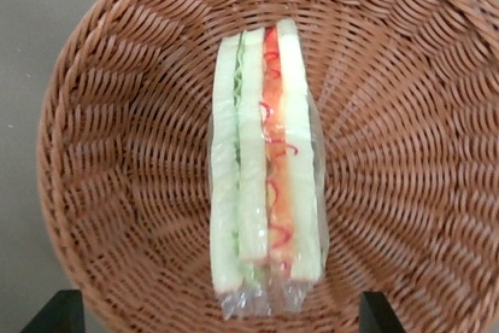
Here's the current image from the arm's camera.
My hand camera: how far up or down to the sandwich seen at <266, 169> from my aim? I need it in cm. up by 3.3 cm
By how much should the gripper move forward to bring its tips level with the sandwich seen at <266, 169>? I need it in cm. 6.1 cm
Side of the sandwich seen at <266, 169> with respect to the end effector: left or right? right
